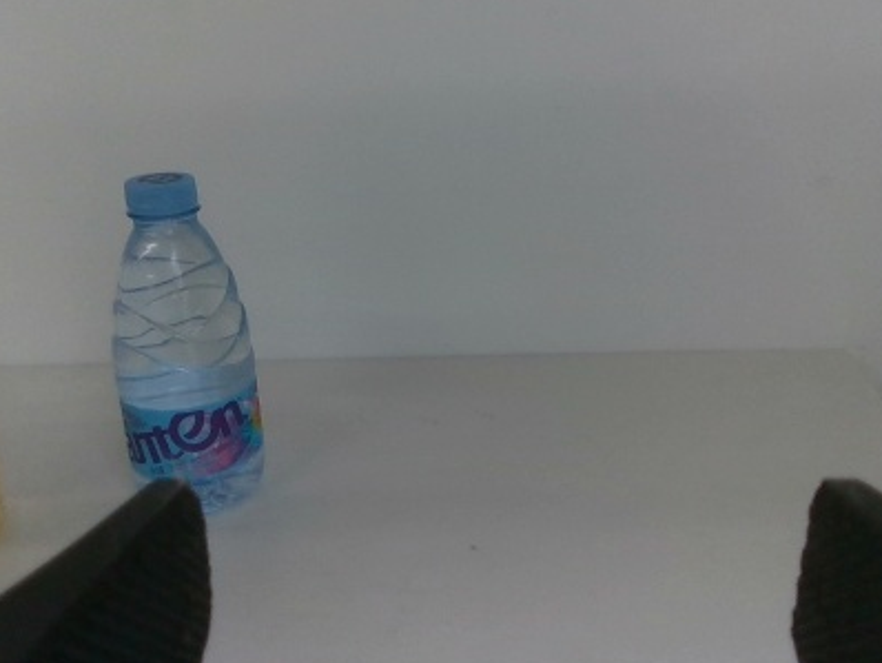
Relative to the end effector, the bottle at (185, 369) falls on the left.
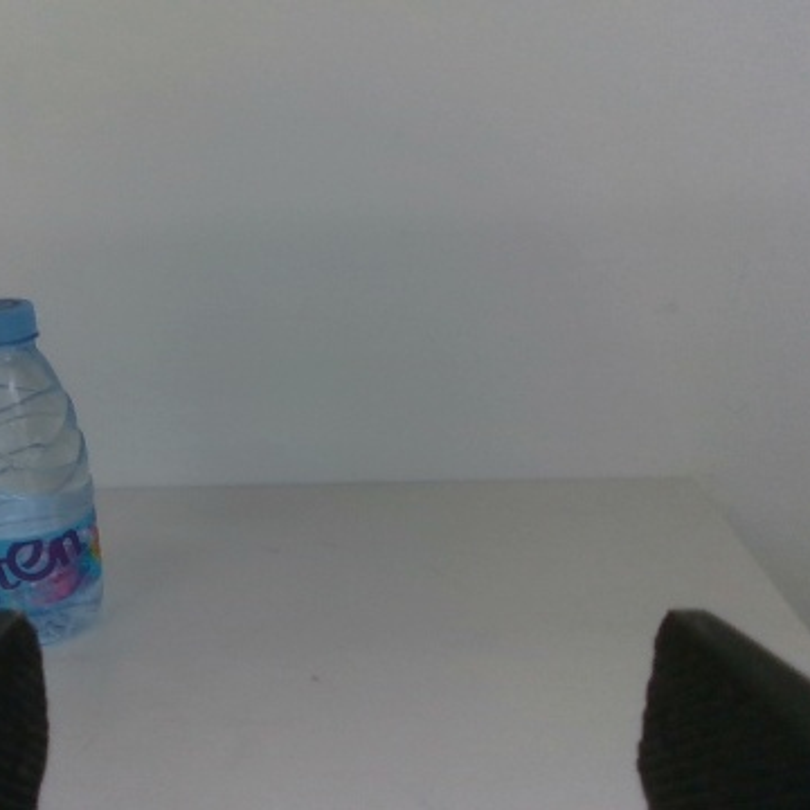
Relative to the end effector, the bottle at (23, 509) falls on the left.
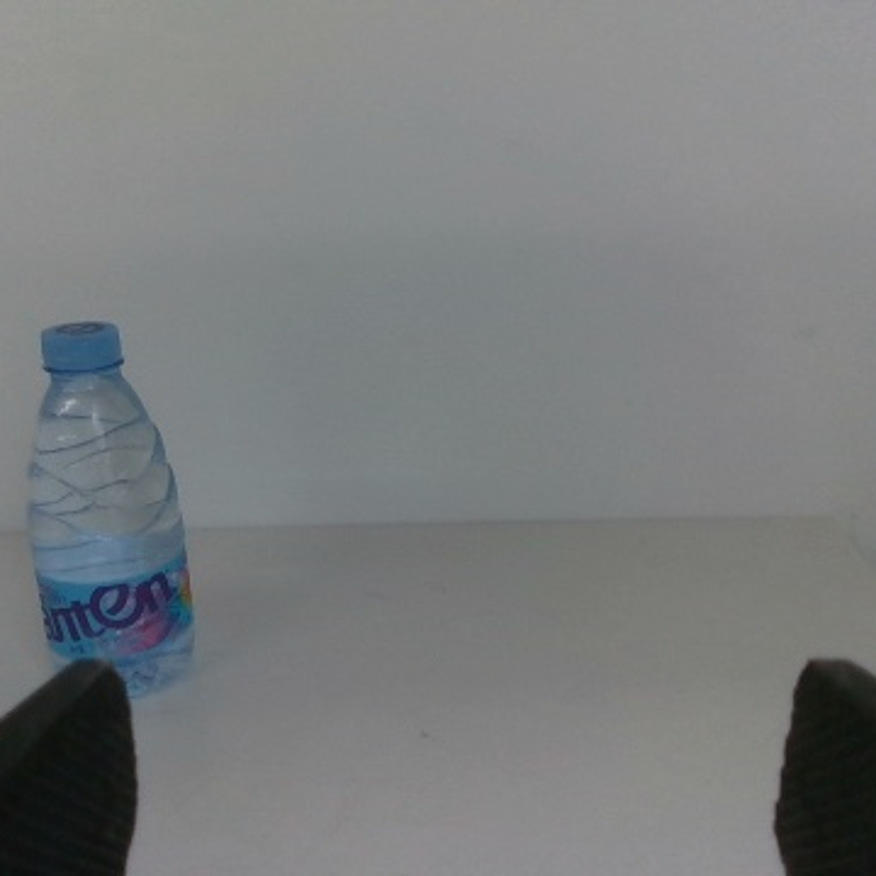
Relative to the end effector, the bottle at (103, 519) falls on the left.
